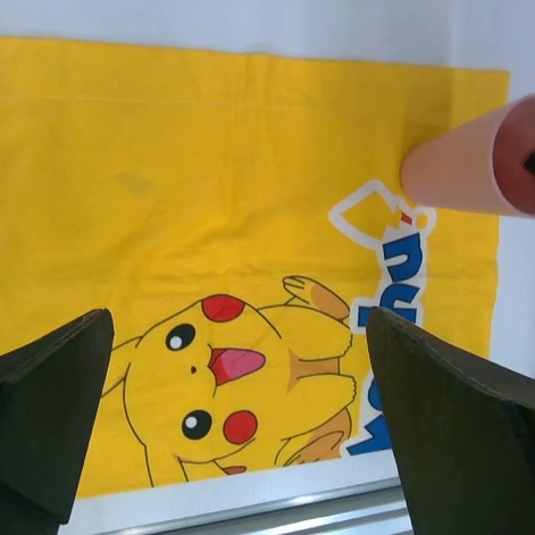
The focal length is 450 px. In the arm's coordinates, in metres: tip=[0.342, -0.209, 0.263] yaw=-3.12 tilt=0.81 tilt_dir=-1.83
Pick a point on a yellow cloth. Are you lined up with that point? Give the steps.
Yellow cloth: pixel (140, 182)
Going straight down, the gripper lands at: (164, 257)
Offset right in the picture ~ -0.019 m
Offset up in the picture ~ 0.063 m
Picture right, in the arm's axes = (cos(yaw), sin(yaw)) = (cos(-3.12), sin(-3.12)) = (-1.000, -0.022)
Picture up, in the arm's axes = (-sin(yaw), cos(yaw)) = (0.022, -1.000)
Move = offset right * picture right + offset up * picture up = -0.019 * (-1.000, -0.022) + 0.063 * (0.022, -1.000) = (0.020, -0.063) m
New position = tip + move = (0.342, -0.209) + (0.020, -0.063) = (0.362, -0.272) m
Distance to move = sqrt(0.020**2 + (-0.063)**2) = 0.066 m
Lined up (within 0.02 m)? 0.066 >= 0.02, so no
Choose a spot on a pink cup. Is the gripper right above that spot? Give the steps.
Pink cup: pixel (470, 168)
Going straight down, the gripper lands at: (164, 257)
Offset right in the picture ~ 0.217 m
Offset up in the picture ~ 0.068 m
Picture right, in the arm's axes = (cos(yaw), sin(yaw)) = (cos(-3.12), sin(-3.12)) = (-1.000, -0.022)
Picture up, in the arm's axes = (-sin(yaw), cos(yaw)) = (0.022, -1.000)
Move = offset right * picture right + offset up * picture up = 0.217 * (-1.000, -0.022) + 0.068 * (0.022, -1.000) = (-0.216, -0.073) m
New position = tip + move = (0.342, -0.209) + (-0.216, -0.073) = (0.126, -0.282) m
Distance to move = sqrt((-0.216)**2 + (-0.073)**2) = 0.228 m
Lined up (within 0.02 m)? 0.228 >= 0.02, so no
